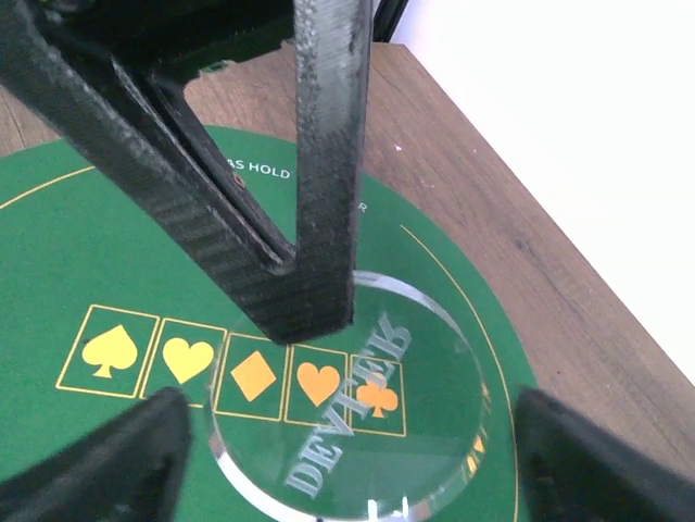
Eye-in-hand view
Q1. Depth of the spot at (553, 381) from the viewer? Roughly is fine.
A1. 15 inches.

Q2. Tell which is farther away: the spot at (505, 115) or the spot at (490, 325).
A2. The spot at (505, 115).

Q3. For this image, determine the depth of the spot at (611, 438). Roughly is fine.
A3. 3 inches.

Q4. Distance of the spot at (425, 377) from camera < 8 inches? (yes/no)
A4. No.

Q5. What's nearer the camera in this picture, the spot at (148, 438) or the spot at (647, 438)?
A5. The spot at (148, 438).

